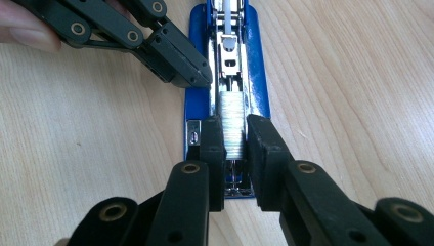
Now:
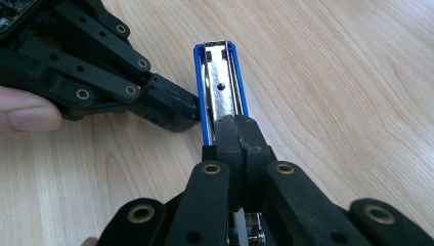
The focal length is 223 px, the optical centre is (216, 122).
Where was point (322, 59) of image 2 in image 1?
out of view
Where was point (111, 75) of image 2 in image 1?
moved
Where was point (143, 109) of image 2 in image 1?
moved
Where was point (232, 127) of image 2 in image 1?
moved
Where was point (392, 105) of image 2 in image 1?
out of view
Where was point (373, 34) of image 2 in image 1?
out of view
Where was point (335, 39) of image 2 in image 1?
out of view
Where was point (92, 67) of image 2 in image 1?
moved
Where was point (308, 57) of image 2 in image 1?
out of view
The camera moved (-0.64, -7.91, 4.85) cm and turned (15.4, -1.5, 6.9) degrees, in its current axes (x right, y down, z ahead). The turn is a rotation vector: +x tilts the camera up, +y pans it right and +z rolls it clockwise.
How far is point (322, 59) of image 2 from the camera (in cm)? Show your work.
Match in image 1: out of view, so can't triangulate
Depth: about 17.9 cm
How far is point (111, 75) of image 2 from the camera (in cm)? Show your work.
Match in image 1: it moved, so can't triangulate
Depth: about 10.6 cm
